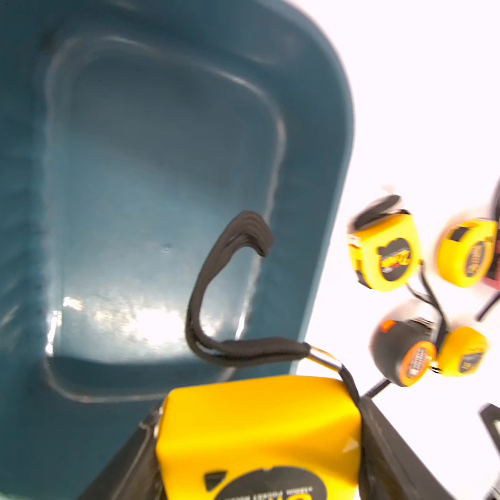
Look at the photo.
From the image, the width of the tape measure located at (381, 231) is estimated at 5.9 centimeters.
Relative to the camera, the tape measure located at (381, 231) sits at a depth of 22.4 centimeters.
